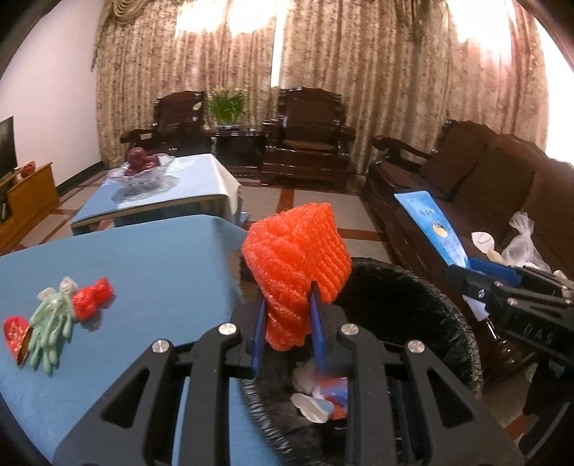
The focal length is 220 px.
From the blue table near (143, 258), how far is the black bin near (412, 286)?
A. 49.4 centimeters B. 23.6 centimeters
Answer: A
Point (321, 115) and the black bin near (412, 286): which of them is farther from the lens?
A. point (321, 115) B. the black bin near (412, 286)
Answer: A
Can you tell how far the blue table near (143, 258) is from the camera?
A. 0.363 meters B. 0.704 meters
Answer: A
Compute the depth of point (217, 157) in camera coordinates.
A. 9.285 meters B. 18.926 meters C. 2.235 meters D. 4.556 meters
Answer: C
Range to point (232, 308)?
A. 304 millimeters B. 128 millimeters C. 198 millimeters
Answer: A
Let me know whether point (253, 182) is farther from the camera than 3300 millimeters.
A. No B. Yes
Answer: A
